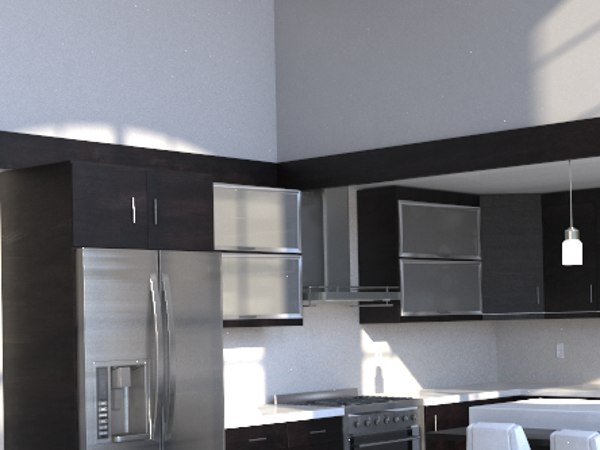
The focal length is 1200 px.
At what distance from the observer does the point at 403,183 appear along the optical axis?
7841 mm

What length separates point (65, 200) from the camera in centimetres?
587

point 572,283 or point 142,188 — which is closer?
point 142,188

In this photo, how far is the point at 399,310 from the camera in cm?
786

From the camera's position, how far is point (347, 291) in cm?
761

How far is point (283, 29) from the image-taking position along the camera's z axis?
766cm

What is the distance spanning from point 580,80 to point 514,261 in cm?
265

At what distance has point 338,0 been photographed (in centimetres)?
733

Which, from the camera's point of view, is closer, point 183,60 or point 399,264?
point 183,60

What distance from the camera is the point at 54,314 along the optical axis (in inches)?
232

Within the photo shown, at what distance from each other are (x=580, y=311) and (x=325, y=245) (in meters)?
2.04

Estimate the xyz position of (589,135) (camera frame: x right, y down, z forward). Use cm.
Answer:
(147, -45, 599)

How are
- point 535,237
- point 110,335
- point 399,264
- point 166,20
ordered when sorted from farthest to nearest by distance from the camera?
point 535,237
point 399,264
point 166,20
point 110,335

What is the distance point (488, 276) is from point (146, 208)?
127 inches

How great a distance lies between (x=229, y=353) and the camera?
7.27 meters

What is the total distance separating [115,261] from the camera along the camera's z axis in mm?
5889

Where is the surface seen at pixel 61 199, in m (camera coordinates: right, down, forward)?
(-1.13, -0.12, 5.90)

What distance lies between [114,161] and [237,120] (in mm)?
982

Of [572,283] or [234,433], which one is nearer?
[234,433]

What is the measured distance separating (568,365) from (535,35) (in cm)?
326

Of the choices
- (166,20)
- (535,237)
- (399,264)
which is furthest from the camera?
(535,237)

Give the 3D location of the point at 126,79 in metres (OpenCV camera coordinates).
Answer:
(-0.96, -0.81, 6.87)

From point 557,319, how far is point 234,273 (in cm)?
303
